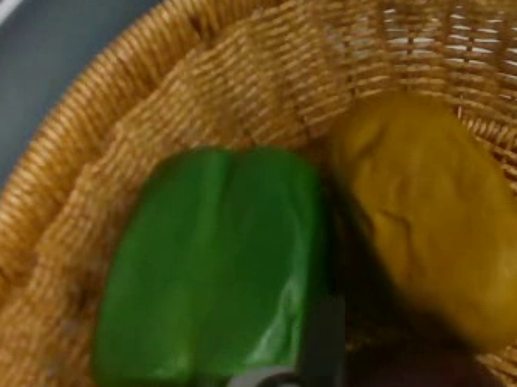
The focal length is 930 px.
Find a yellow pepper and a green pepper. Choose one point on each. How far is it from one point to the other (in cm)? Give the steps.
Yellow pepper: pixel (434, 214), depth: about 28.8 cm
Green pepper: pixel (219, 268), depth: about 27.1 cm
Difference across the image: about 6.5 cm
Depth difference = 28.8 - 27.1 = 1.7 cm
Straight-line distance = sqrt(difference across the image^2 + depth difference^2) = sqrt(6.5^2 + 1.7^2) = 6.7 cm
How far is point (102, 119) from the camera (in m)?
0.291
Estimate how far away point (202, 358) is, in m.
0.260
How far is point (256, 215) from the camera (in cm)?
27.9
